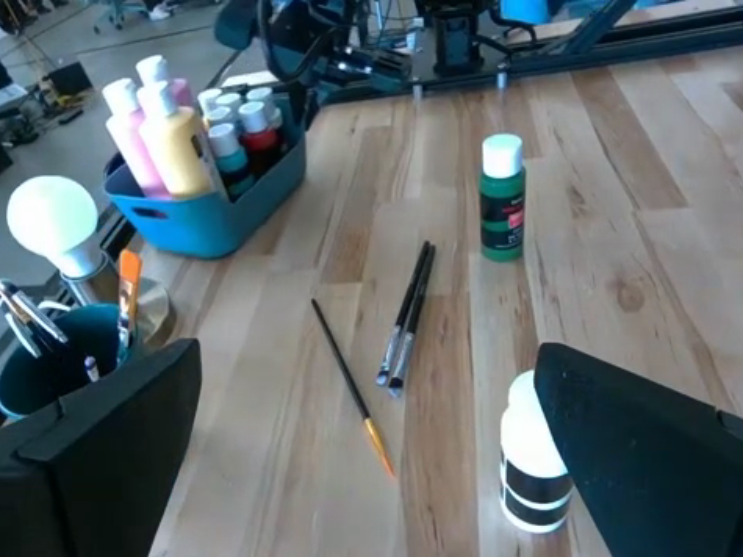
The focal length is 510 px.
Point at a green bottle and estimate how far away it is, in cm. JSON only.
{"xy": [501, 186], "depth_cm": 36.7}
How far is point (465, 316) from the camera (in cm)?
37.8
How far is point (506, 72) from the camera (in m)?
0.649
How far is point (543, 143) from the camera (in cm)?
53.0
